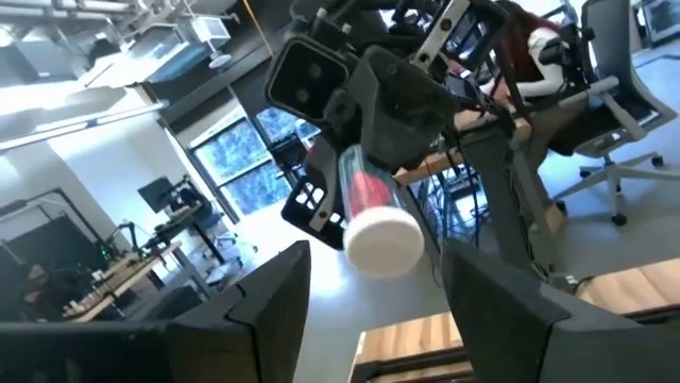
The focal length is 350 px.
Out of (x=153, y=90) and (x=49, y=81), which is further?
(x=153, y=90)

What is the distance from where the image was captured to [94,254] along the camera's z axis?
3.454 meters

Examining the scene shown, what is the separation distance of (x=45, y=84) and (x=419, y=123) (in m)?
3.608

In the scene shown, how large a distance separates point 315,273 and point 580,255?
2.183 m

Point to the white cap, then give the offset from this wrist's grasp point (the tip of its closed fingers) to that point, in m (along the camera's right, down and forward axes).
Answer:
(383,239), offset (0.003, -0.004, 0.003)

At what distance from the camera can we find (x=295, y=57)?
21.6 centimetres

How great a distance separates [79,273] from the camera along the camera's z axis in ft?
9.640

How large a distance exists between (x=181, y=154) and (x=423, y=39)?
211.11 inches

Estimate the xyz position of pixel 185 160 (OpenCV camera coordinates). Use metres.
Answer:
(-2.297, -0.505, 4.982)

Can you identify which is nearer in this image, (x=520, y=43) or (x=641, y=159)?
(x=520, y=43)

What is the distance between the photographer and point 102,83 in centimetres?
358.1

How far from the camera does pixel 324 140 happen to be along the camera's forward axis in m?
0.212

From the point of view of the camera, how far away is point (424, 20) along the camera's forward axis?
0.196m

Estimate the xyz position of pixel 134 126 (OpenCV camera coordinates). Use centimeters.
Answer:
(-273.6, -90.0, 446.8)

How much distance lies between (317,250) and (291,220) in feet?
11.921

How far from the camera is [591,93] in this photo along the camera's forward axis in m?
1.703

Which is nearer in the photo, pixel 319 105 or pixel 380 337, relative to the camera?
pixel 319 105

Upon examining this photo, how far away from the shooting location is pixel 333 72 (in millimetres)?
223
